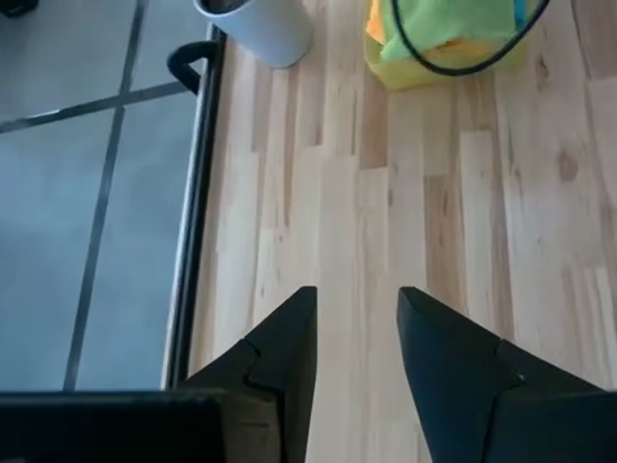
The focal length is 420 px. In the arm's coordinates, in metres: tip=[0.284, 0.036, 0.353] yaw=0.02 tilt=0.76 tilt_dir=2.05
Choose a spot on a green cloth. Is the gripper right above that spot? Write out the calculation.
Green cloth: at (441, 21)
Where the gripper would land: (475, 355)
Error right in the image ≈ 0.010 m (measured parallel to the ground, though from here the point appears left of the landing spot)
Error up in the image ≈ 0.352 m
Image right, in the arm's axes = (cos(yaw), sin(yaw)) = (cos(0.02), sin(0.02)) = (1.000, 0.020)
Image up, in the arm's axes = (-sin(yaw), cos(yaw)) = (-0.020, 1.000)
Move = error right * image right + error up * image up = 0.010 * (1.000, 0.020) + 0.352 * (-0.020, 1.000) = (0.003, 0.352) m
Target = tip + move = (0.284, 0.036) + (0.003, 0.352) = (0.287, 0.388) m
Distance to move = sqrt(0.003^2 + 0.352^2) = 0.352 m
Lined up (within 0.02 m)? 0.352 >= 0.02, so no
